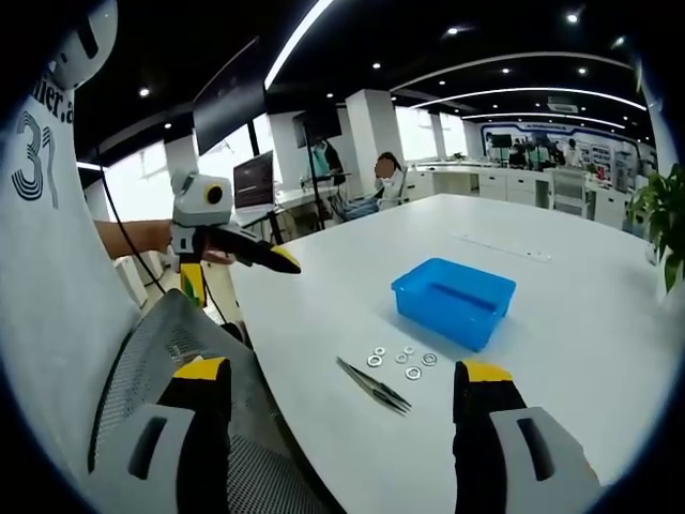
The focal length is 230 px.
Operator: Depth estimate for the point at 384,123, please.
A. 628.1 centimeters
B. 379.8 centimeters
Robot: B. 379.8 centimeters
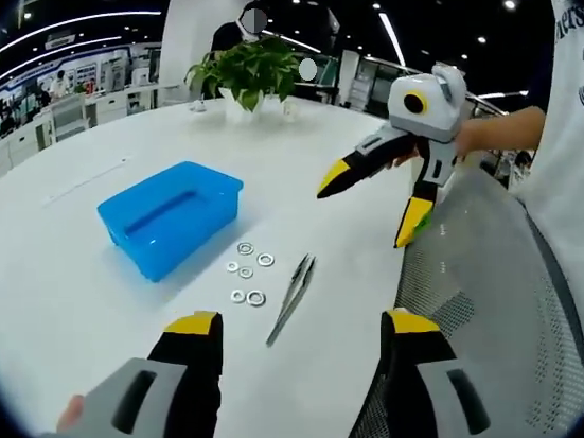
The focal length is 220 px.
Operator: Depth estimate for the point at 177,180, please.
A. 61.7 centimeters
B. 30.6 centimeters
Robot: B. 30.6 centimeters
